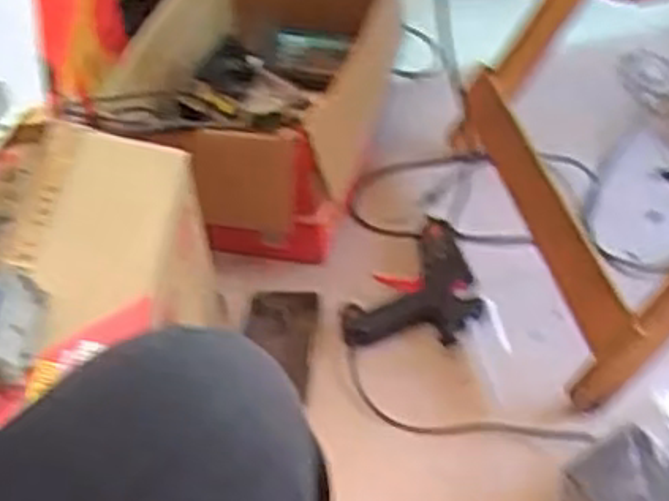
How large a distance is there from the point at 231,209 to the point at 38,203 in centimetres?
32.2

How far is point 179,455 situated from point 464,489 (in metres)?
0.631

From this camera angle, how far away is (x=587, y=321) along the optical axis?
0.969 m

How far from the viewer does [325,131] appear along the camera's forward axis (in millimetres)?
1324

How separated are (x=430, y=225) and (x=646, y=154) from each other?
295mm

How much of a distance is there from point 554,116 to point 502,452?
724mm

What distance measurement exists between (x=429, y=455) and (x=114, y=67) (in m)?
0.569

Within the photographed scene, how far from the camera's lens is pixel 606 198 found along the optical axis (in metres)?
1.181

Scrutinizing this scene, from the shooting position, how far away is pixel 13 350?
67.2 centimetres

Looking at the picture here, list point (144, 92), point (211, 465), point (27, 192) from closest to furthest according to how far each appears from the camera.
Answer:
point (211, 465), point (27, 192), point (144, 92)

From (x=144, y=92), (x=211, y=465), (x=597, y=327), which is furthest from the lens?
(x=144, y=92)

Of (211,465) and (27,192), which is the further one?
(27,192)

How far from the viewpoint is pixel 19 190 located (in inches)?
32.44

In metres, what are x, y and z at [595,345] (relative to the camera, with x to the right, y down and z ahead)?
(0.265, 0.096, 0.961)

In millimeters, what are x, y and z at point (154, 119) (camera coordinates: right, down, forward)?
(-185, -135, 1048)

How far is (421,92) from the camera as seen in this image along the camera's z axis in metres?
1.377

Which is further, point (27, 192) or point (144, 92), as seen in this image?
point (144, 92)

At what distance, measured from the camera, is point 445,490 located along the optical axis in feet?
3.106

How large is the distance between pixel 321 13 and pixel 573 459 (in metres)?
0.695

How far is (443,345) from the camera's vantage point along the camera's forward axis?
1065mm

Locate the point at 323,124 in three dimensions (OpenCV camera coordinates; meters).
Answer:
(-0.011, -0.167, 1.320)

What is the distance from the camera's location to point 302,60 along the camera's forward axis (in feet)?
4.342
